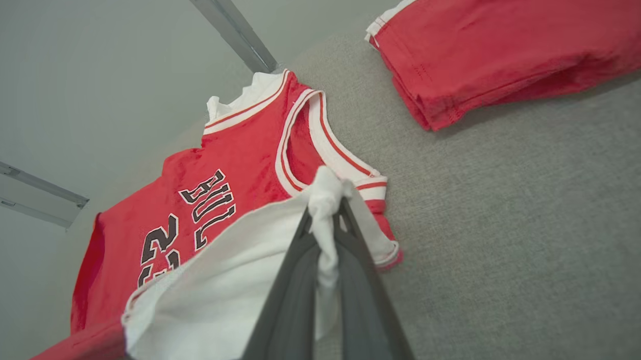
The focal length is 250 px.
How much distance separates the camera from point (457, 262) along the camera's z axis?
0.498 ft

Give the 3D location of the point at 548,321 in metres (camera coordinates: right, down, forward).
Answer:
(0.115, 0.072, 0.122)

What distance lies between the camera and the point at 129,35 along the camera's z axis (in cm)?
55.6

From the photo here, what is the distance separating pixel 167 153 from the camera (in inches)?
16.77

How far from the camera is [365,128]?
0.753 ft

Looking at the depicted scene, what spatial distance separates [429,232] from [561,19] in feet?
0.557

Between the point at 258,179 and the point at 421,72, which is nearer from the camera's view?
the point at 421,72

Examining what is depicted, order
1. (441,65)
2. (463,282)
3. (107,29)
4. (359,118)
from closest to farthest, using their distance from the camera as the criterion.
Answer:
(463,282)
(441,65)
(359,118)
(107,29)

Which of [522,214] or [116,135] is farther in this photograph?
[116,135]

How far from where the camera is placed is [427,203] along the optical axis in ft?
0.572

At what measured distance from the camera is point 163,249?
0.286m

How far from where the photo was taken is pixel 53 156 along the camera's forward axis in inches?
31.36

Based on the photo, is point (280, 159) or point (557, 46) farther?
point (280, 159)

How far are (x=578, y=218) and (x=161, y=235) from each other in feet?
1.246

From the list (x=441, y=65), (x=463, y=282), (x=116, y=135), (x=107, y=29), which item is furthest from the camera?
(x=116, y=135)

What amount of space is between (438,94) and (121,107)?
0.847 m

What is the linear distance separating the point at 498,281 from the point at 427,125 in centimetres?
11.7

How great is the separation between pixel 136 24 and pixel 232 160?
1.686ft

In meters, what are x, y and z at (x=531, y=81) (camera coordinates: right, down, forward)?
(0.130, -0.061, 0.151)

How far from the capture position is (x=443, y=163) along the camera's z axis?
182 millimetres

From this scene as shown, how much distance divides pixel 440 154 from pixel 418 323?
4.54 inches

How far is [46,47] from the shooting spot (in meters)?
0.541

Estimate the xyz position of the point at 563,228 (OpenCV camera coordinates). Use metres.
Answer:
(0.135, 0.027, 0.136)
